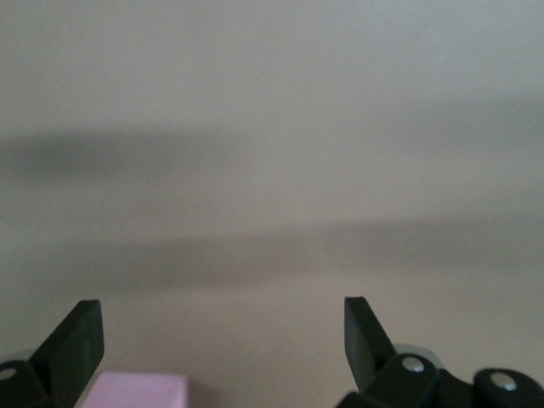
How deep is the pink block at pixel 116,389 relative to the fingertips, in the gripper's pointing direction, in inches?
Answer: Close to 4.3 in.
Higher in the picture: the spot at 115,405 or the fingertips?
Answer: In the picture, the fingertips appear higher than the spot at 115,405.
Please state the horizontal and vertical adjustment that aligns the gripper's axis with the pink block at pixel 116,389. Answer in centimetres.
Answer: Move the gripper 8.3 cm to the left and 11.8 cm down.
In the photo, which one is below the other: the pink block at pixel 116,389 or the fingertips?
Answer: The pink block at pixel 116,389 appears below the fingertips in the photo.
